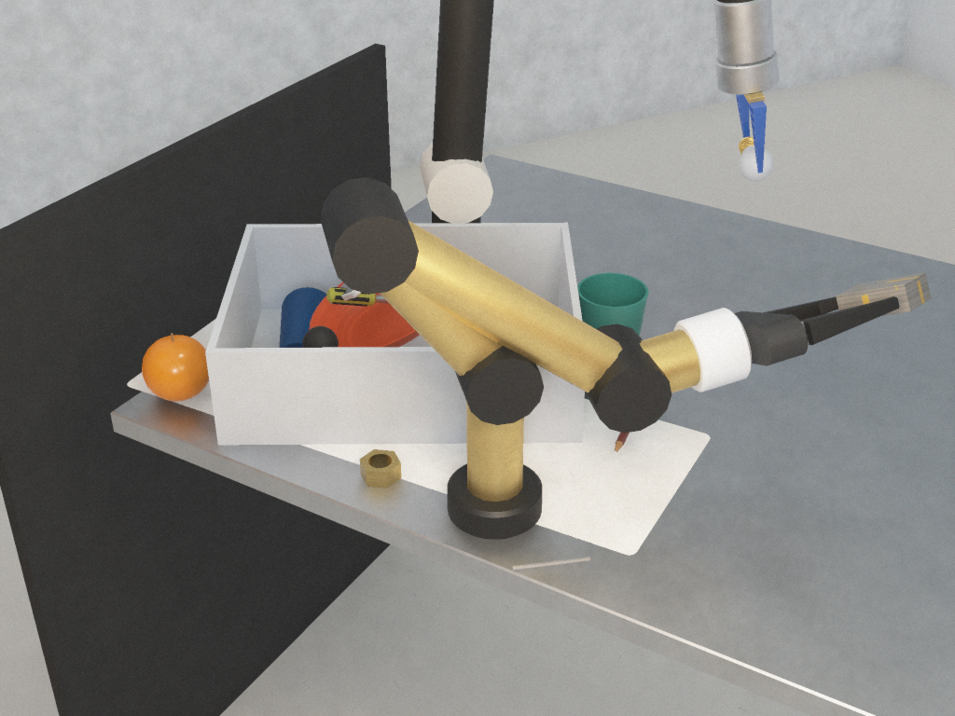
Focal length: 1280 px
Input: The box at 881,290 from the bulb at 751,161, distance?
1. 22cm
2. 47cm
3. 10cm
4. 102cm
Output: 2
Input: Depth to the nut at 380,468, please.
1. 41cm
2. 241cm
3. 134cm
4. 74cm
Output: 3
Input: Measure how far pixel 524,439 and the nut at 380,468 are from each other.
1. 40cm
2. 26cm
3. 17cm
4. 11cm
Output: 3
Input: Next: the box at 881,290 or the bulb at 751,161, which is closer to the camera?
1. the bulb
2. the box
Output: 2
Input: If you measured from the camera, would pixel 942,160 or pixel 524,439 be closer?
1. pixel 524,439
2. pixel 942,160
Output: 1
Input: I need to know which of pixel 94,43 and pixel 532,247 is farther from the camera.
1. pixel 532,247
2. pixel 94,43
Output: 2
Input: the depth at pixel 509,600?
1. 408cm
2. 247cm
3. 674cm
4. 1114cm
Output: 2
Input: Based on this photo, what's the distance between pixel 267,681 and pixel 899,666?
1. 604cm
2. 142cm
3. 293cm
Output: 2
